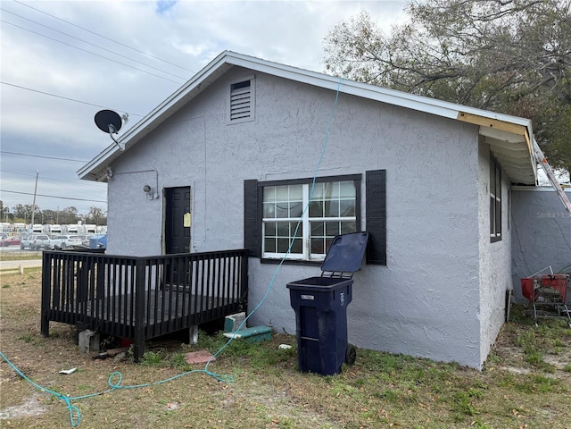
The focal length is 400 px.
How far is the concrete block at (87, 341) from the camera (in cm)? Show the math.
Opposite edges: (88, 329), (88, 353)
Real size ≈ 34.0 cm
Size in the image = 353 − 329 = 24 px
Depth = focal length × real size / size in the image = 400 × 34.0 / 24 = 566.7 cm
